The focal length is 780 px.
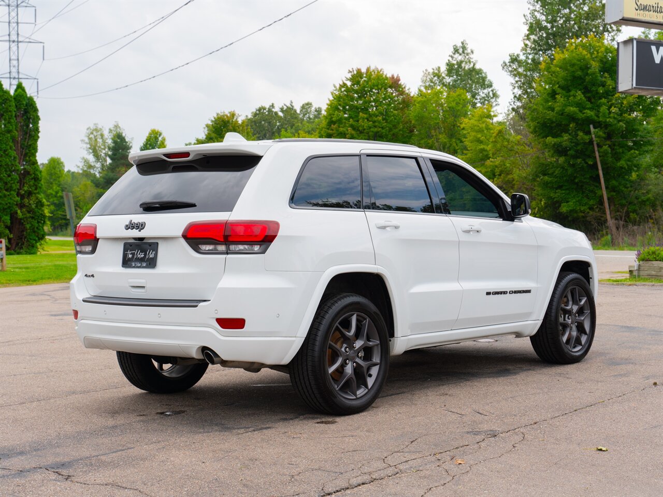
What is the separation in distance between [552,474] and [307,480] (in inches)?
50.7

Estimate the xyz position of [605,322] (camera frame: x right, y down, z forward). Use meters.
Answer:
(3.81, 1.03, 10.90)

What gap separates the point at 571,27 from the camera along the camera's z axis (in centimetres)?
6619

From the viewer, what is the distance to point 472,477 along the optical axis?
159 inches

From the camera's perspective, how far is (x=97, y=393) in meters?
6.41

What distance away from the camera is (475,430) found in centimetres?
501

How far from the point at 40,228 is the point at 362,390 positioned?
36.8m

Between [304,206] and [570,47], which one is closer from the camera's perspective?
[304,206]

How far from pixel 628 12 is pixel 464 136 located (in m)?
52.0

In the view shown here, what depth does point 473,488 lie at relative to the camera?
152 inches

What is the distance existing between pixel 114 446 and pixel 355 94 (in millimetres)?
59936

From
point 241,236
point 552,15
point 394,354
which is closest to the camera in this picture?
point 241,236

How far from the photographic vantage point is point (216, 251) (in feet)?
16.4

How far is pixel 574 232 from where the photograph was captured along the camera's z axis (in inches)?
303

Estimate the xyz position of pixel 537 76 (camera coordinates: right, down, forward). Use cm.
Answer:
(1784, -1493, 6781)

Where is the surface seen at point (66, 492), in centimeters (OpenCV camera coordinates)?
(-131, 121, 387)

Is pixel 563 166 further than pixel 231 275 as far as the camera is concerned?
Yes

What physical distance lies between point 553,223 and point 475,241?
171cm

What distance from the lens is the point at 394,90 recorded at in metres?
67.2

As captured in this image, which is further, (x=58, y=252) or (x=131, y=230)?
(x=58, y=252)

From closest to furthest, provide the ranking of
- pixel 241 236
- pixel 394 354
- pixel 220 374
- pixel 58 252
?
pixel 241 236 → pixel 394 354 → pixel 220 374 → pixel 58 252

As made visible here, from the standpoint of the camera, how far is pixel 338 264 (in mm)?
5320

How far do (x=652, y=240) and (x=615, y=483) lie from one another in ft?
93.7
